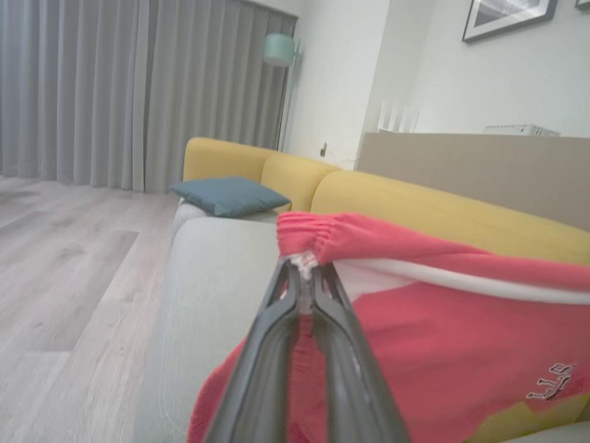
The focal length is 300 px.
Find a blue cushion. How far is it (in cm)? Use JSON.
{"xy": [233, 197], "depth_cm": 149.6}
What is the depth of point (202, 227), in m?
1.209
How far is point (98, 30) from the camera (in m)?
2.726
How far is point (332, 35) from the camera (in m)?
2.281
